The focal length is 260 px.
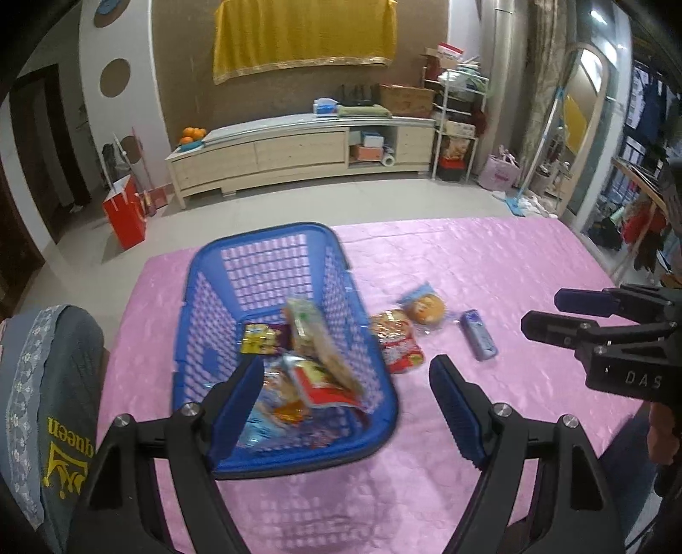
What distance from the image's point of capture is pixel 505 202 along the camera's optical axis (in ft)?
4.940

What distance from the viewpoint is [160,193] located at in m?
1.516

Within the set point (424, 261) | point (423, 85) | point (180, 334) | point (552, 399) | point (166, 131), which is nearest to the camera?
point (180, 334)

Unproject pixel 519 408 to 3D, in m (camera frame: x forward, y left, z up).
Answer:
(0.266, -0.236, -0.166)

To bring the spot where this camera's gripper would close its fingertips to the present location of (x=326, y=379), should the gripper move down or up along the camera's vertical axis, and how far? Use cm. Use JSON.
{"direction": "down", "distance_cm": 4.4}

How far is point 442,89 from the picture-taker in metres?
1.207

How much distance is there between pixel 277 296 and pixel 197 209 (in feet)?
4.607

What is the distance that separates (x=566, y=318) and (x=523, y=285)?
381 millimetres

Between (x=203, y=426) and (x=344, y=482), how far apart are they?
0.236 meters

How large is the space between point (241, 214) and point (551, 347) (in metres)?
1.454

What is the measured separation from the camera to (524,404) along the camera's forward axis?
0.883ft

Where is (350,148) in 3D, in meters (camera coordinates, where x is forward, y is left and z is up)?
(1.491, -0.034, 0.871)

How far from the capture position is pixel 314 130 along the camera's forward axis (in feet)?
4.254

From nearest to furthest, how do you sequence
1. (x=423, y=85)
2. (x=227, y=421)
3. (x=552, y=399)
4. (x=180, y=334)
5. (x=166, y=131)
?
(x=227, y=421) → (x=180, y=334) → (x=552, y=399) → (x=166, y=131) → (x=423, y=85)

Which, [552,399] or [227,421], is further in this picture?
[552,399]

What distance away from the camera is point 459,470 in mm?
225

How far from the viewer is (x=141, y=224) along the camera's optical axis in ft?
3.967

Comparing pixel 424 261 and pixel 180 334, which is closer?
pixel 180 334

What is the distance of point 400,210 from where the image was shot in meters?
1.360

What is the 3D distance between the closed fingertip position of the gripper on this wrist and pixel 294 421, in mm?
111

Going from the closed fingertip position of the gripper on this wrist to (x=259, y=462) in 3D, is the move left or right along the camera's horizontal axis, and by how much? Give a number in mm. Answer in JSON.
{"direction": "left", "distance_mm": 57}

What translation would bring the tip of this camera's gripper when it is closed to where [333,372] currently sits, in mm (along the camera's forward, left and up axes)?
(72, 9, -35)

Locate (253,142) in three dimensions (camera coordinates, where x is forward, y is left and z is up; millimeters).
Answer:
(1261, 522, 813)

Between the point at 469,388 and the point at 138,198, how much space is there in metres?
1.890

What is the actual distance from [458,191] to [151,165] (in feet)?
7.285

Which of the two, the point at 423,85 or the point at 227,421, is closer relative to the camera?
the point at 227,421

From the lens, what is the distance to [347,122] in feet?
4.232
